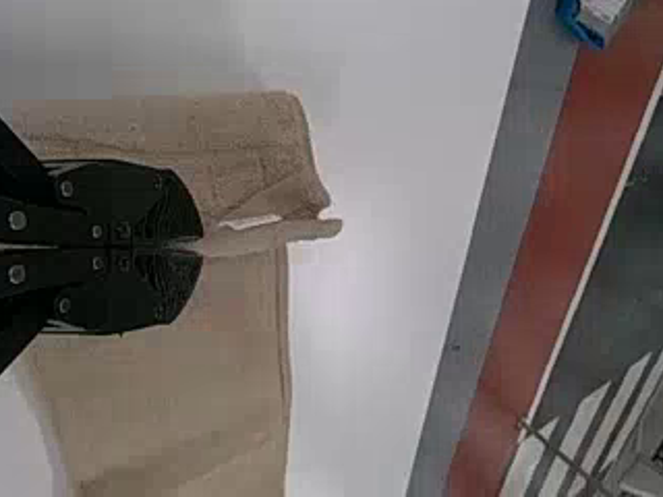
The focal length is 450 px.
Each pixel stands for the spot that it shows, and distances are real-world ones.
* **straight-line distance the spot at (x=516, y=290) to the spot at (x=197, y=187):** 2403 mm
* **the spot at (x=251, y=125) distance from the spot at (x=320, y=377):** 260 mm
* **farther from viewpoint the spot at (x=197, y=187) vs the spot at (x=516, y=290):** the spot at (x=516, y=290)
